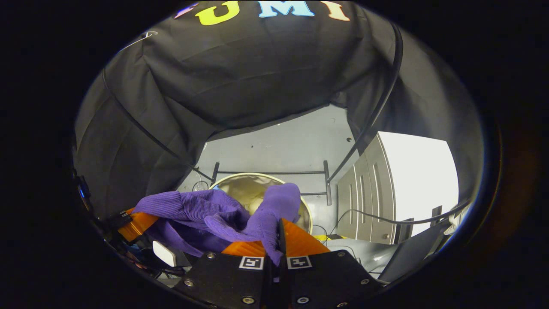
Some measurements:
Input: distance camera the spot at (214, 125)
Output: ~105.8 centimeters
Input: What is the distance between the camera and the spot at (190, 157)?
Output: ~101.4 centimeters
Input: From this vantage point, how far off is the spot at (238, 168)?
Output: ~101.6 centimeters
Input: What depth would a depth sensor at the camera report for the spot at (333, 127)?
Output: ~107.3 centimeters
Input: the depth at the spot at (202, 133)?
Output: ~105.4 centimeters
